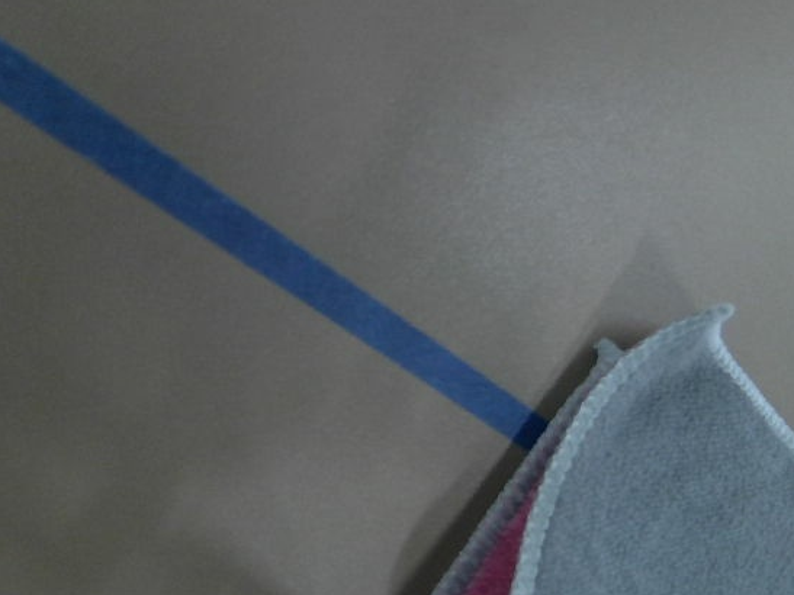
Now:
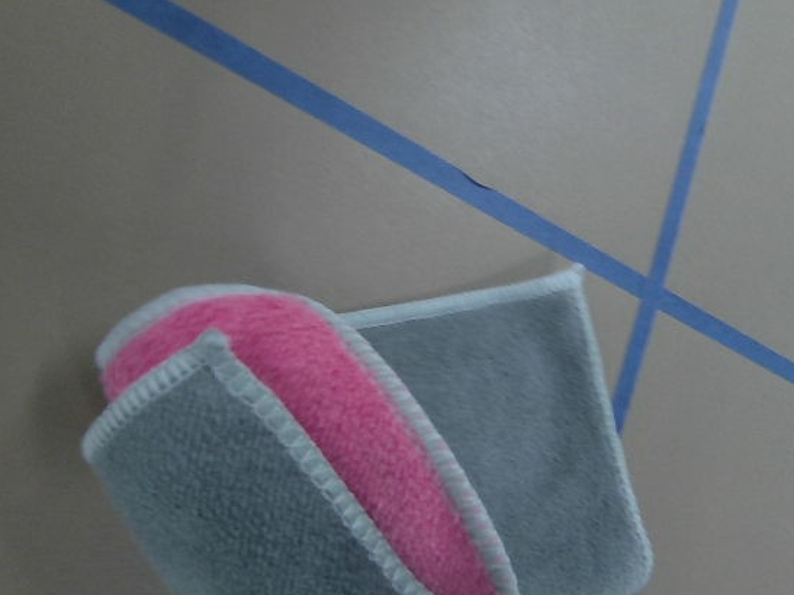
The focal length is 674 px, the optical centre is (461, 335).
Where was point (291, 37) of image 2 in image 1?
[384, 250]
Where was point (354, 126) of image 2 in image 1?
[442, 372]
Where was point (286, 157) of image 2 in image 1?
[345, 410]
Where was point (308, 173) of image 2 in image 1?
[370, 432]
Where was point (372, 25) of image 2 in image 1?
[491, 239]
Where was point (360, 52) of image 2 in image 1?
[469, 275]
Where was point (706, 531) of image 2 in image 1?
out of view
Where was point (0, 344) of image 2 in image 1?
out of view
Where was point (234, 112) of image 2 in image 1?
[288, 348]
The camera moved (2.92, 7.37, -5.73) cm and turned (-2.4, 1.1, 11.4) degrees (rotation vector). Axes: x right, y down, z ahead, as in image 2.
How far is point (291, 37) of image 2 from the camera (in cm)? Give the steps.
In image 1: (384, 250)
Lens distortion: small
With the camera's turn undone = (384, 250) rotated by (2.4, -1.1, -11.4) degrees = (352, 239)
Parallax in y = 239 - 37 = 202 px
Pixels from centre = 239 - 335 = -96 px
Depth = (focal length * move down - pixels from centre * move ahead) / parallax = (674 * 7.37 - (-96) * (-5.73)) / 202 = (4967.38 - 550.08) / 202 = 4417.3 / 202 = 21.9 cm
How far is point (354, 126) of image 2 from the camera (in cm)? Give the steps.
In image 1: (442, 372)
Lens distortion: small
With the camera's turn undone = (442, 372) rotated by (2.4, -1.1, -11.4) degrees = (434, 348)
Parallax in y = 348 - 126 = 222 px
Pixels from centre = 348 - 335 = 13 px
Depth = (focal length * move down - pixels from centre * move ahead) / parallax = (674 * 7.37 - 13 * (-5.73)) / 222 = (4967.38 - (-74.49)) / 222 = 5041.87 / 222 = 22.7 cm
